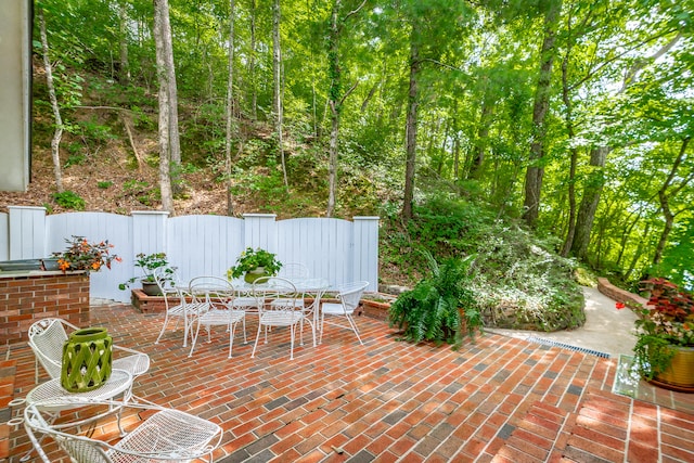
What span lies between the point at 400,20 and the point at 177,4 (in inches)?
294

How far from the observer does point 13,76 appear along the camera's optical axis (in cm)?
160

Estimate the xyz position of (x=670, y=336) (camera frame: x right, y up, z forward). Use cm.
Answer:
(275, -89, 259)

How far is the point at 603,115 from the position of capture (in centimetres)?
572

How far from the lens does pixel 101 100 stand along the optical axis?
31.5 feet

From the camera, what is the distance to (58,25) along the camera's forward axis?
7.65 m

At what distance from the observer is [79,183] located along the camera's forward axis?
7.77m

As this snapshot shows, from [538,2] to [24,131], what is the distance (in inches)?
265

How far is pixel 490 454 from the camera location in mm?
1763

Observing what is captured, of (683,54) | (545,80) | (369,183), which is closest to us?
(683,54)

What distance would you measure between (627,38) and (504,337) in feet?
26.4

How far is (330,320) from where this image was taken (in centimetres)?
436

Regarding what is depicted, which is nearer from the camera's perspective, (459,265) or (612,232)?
(459,265)

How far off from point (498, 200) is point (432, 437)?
888 cm

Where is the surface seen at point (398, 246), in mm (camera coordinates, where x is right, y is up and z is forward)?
(1180, -348, 6977)

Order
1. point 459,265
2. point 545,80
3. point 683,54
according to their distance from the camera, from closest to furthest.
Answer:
point 459,265
point 683,54
point 545,80

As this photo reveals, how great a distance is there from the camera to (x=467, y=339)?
3668 mm

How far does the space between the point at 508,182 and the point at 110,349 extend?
31.8ft

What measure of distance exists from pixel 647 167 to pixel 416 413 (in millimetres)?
8296

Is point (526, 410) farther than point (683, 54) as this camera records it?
No

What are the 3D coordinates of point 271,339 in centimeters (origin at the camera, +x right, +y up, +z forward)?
(-89, -128, 359)

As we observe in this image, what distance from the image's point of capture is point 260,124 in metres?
11.0
